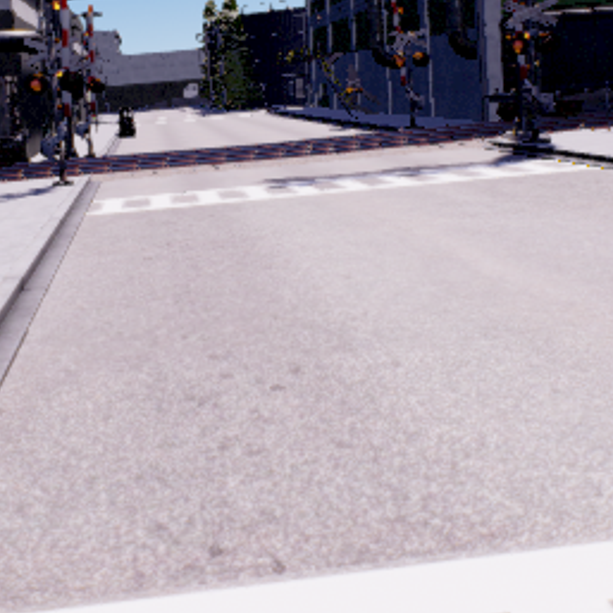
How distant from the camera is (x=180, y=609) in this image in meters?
5.10

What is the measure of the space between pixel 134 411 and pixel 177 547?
239 centimetres

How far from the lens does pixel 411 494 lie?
631cm

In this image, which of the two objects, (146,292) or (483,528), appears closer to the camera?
(483,528)

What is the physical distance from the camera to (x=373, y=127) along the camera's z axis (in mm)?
44207

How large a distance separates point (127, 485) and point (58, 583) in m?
1.24

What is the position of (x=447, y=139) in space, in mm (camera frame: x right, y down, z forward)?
(5465, -6692, 30371)

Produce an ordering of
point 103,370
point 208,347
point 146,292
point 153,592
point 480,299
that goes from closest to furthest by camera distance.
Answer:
point 153,592 → point 103,370 → point 208,347 → point 480,299 → point 146,292

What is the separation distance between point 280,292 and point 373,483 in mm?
5631

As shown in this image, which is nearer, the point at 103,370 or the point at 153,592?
the point at 153,592

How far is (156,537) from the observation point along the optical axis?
581 cm

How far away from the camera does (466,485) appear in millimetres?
6429

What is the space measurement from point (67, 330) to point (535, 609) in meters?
7.15

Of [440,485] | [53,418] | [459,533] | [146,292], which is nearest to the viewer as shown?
[459,533]

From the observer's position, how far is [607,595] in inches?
206

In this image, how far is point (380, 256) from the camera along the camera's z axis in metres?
13.7

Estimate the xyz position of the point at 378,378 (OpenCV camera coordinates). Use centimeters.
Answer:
(70, 67, 849)

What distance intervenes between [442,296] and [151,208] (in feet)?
37.3

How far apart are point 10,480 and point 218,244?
925 centimetres

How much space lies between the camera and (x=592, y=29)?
34.1 m

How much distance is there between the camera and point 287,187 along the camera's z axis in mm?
22899

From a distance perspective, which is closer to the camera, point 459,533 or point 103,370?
point 459,533

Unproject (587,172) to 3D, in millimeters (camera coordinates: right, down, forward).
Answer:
(7602, -3824, 21877)
